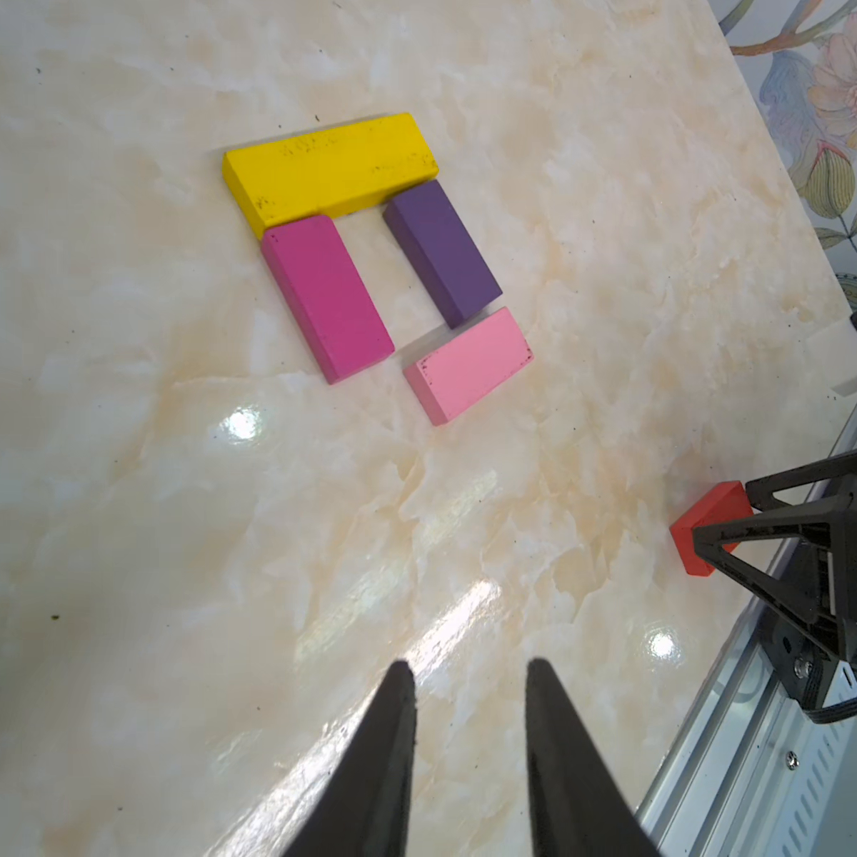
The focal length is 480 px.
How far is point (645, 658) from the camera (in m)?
0.260
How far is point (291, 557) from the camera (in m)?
0.182
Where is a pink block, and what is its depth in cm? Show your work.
Pixel: (333, 311)
Edges: (291, 311), (360, 277)
Apparent span = sqrt((360 - 291)^2 + (311 - 277)^2) = 77 px
Real span: about 3.0 cm
Depth = focal length * real span / apparent span = 480 * 3.0 / 77 = 18.7 cm
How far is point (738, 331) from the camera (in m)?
0.361
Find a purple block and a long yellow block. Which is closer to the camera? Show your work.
Purple block: at (448, 263), depth: about 22.3 cm
Long yellow block: at (333, 171), depth: about 20.1 cm
Compare the depths: 20.1 < 22.3
Closer: long yellow block
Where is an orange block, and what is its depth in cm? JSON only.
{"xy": [724, 504], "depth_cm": 29.4}
